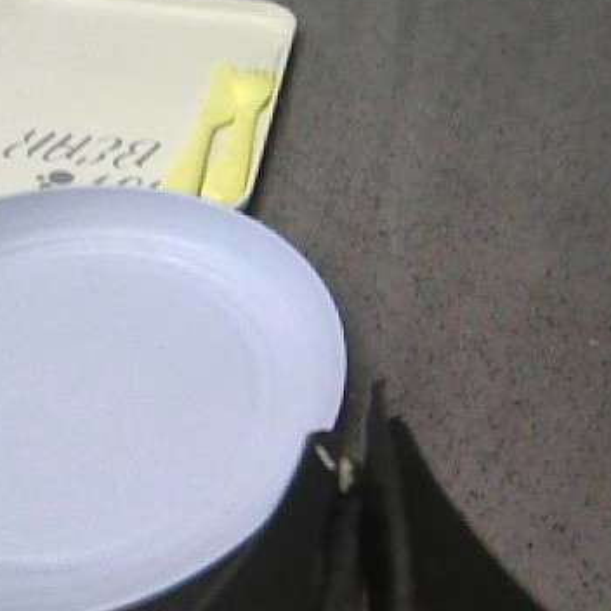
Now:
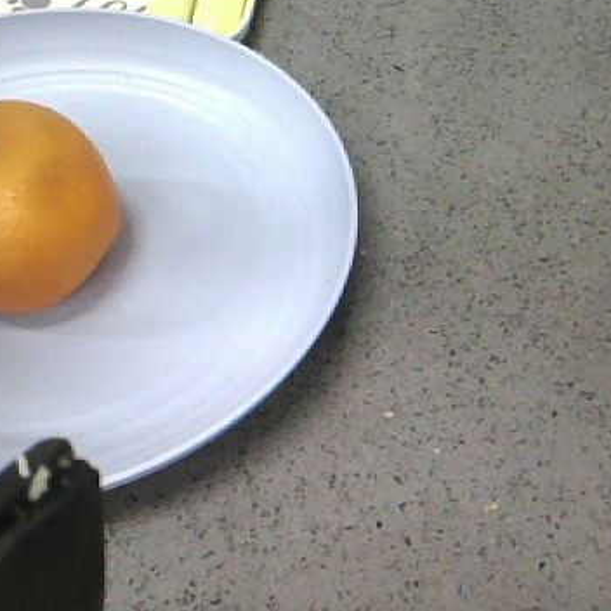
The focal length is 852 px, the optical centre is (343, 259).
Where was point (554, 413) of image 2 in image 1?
[529, 545]
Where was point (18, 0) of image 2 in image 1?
[45, 177]
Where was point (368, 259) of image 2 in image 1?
[356, 401]
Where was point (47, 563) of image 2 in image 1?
on the gripper
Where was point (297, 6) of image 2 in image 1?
[293, 180]
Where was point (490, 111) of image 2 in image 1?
[465, 271]
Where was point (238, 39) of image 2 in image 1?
[241, 209]
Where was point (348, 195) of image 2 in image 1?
[338, 345]
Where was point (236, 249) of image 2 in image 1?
[236, 393]
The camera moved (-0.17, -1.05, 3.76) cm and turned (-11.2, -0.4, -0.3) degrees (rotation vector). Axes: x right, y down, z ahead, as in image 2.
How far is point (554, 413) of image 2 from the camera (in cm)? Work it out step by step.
Same point in image 1: (529, 545)
Lens distortion: small
Corrected for the turn = (529, 545) rotated by (11.2, 0.4, 0.3) degrees = (526, 370)
Parallax in y = 370 - 413 = -43 px
Pixels from centre = 370 - 259 = 111 px
Depth = (focal length × move down - pixels from centre × move ahead) / parallax = (852 × (-1.05) - 111 × 3.76) / (-43) = (-894.6 - 417.36) / (-43) = -1311.96 / (-43) = 30.5 cm
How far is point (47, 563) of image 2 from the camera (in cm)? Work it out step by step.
Same point in image 1: it moves with the camera, so can't triangulate
Depth ≈ 9.9 cm
